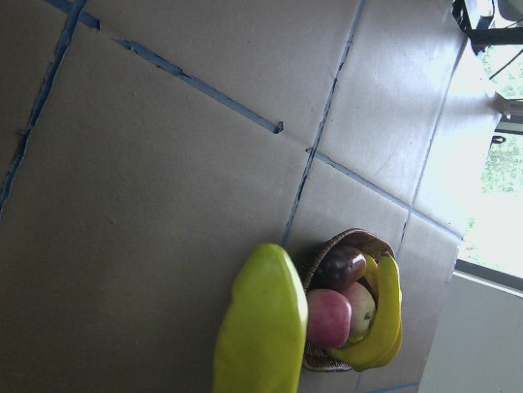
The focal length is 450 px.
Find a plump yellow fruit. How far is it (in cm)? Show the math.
Position in the image: (365, 353)
Edges: (352, 366), (398, 279)
Size in pixels = √((398 − 352)² + (366 − 279)²) = 98 px
True size ≈ 14.9 cm
Distance from the camera = focal length × true size / size in pixels = 450 × 14.9 / 98 = 68.4 cm
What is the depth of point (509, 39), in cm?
107.5
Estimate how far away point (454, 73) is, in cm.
98.5
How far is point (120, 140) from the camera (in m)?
0.431
